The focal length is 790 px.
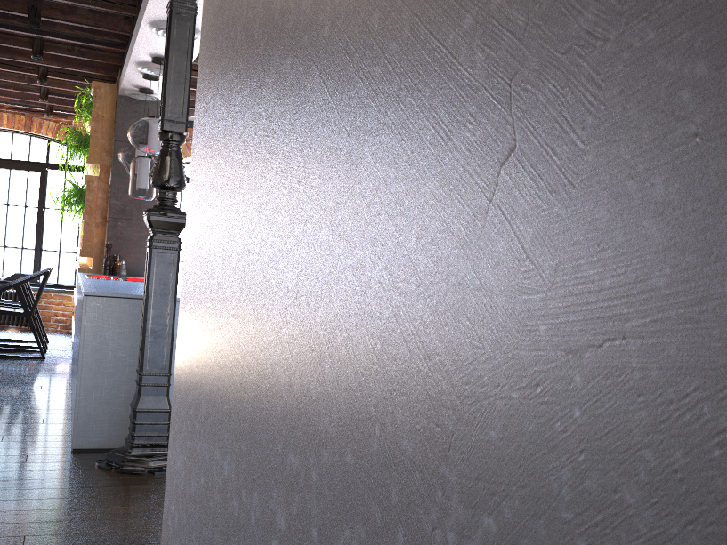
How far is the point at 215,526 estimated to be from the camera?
59.9 inches

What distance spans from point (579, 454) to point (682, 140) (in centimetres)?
19

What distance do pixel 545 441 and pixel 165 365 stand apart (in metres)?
3.69

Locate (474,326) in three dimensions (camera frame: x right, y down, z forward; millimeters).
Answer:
(87, 42, 609)

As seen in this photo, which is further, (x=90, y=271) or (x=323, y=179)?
(x=90, y=271)

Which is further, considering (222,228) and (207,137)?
(207,137)

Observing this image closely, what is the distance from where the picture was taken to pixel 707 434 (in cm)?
38

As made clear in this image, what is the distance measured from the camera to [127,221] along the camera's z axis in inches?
278

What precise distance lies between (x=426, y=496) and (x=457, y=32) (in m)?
0.40

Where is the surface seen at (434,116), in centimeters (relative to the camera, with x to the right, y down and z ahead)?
(6, -14, 71)

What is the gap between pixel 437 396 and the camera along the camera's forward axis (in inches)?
26.1

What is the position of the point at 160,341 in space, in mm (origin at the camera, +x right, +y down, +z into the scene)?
(-1016, 349, 3999)

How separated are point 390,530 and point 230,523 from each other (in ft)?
2.42

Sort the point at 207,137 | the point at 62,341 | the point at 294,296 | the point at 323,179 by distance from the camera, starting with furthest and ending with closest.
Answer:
1. the point at 62,341
2. the point at 207,137
3. the point at 294,296
4. the point at 323,179

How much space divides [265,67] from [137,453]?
9.80 ft

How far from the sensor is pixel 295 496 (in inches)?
40.6

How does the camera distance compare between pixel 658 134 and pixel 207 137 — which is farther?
pixel 207 137

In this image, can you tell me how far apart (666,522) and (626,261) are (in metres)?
0.14

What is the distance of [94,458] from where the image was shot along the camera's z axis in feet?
13.4

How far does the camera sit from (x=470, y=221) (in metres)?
0.63

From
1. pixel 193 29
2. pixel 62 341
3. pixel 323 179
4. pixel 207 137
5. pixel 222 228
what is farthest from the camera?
pixel 62 341

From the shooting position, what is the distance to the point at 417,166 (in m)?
0.74

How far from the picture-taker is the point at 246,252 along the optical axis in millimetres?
1438
